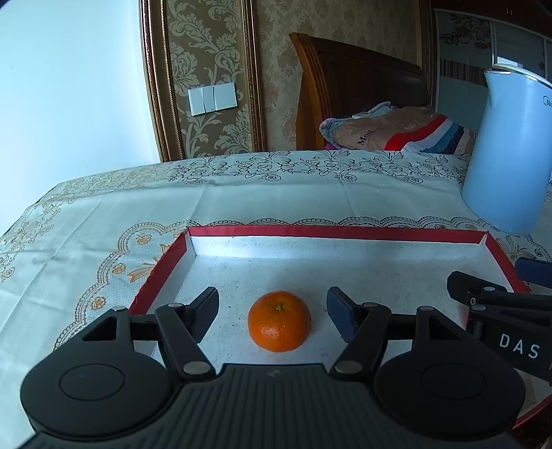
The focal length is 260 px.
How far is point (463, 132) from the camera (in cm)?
154.9
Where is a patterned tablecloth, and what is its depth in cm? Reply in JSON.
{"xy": [242, 193], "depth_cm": 36.2}
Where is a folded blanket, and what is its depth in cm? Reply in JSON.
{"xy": [397, 128], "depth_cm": 101.6}
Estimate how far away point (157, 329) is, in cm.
8.7
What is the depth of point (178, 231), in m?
0.30
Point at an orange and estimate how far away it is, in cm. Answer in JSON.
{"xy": [279, 321], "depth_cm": 15.5}
